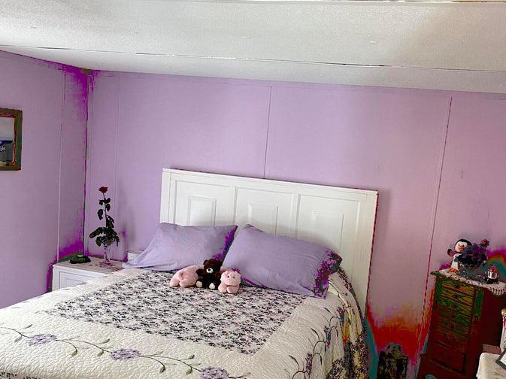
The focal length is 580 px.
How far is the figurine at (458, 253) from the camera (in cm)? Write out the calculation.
Edge pixels: (466, 239), (450, 270)
True size: about 22.4 cm
Apparent size = sqrt((466 - 450)^2 + (270 - 239)^2) = 35 px
Distance from the camera = focal length * true size / apparent size = 580 * 22.4 / 35 = 371.2 cm
